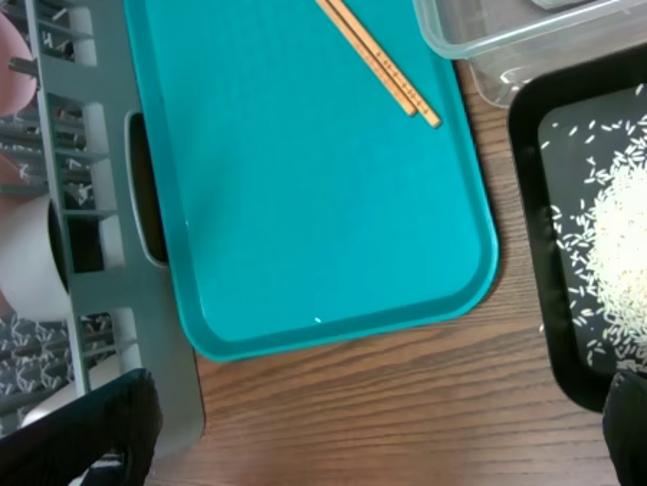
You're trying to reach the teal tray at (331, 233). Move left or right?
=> left
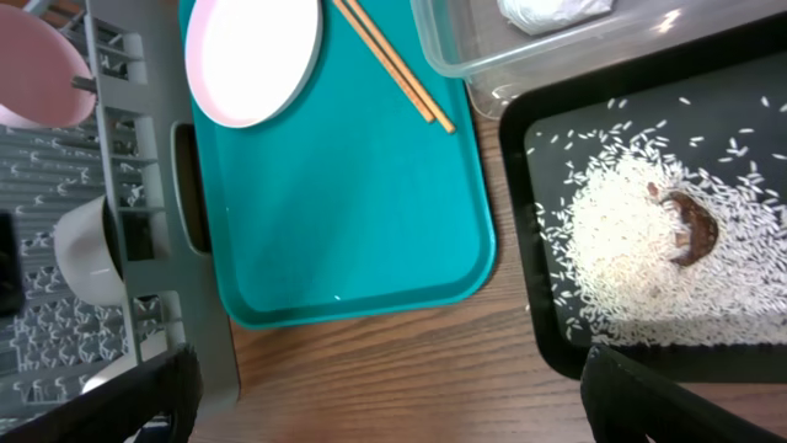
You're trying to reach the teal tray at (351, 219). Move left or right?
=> left
